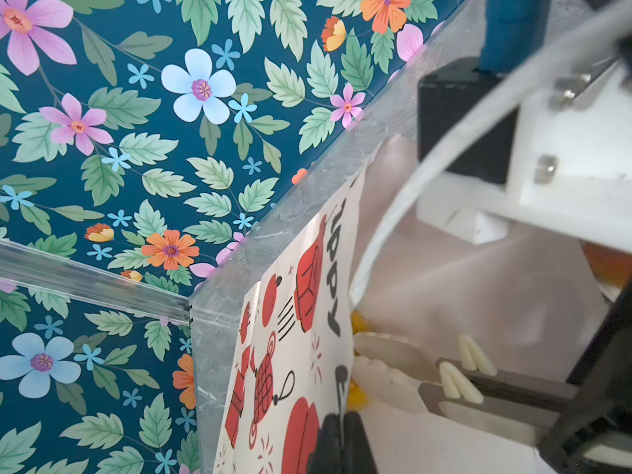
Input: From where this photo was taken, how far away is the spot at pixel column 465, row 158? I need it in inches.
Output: It's 3.4 inches away.
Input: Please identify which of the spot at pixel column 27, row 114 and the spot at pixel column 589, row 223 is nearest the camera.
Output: The spot at pixel column 589, row 223, it seems.
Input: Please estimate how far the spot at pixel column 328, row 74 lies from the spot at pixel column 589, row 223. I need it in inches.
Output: Roughly 18.2 inches.
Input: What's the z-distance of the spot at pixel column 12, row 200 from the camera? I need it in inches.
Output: I'd say 18.2 inches.
